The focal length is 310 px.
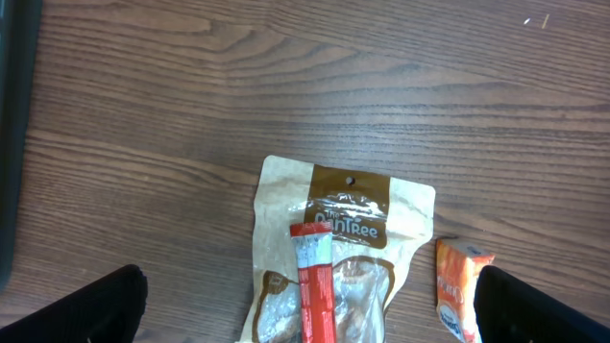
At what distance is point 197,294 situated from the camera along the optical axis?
28.5cm

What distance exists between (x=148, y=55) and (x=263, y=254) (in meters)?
0.200

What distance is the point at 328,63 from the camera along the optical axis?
27.4 cm

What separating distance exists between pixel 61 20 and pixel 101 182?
0.469ft

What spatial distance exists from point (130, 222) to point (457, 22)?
0.343m

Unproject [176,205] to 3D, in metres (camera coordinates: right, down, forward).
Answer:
(-0.115, 0.030, 0.279)

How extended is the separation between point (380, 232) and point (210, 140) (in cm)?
16.7

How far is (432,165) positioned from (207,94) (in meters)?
0.210

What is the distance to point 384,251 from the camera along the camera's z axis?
25.4cm

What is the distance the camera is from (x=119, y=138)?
27.5 centimetres

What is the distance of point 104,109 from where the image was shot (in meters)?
0.274

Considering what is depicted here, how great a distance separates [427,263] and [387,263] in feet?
0.167

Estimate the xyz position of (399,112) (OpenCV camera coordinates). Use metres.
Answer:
(0.084, -0.052, 0.277)

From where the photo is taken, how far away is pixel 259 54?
27.3 cm

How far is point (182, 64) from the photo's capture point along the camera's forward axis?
0.272m

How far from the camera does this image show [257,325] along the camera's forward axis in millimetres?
267

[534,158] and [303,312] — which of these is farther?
[534,158]

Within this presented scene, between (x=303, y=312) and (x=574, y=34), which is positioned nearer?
(x=303, y=312)

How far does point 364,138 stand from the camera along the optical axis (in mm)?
278

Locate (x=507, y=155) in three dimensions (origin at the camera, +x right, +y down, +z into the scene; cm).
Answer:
(18.5, -1.5, 28.1)
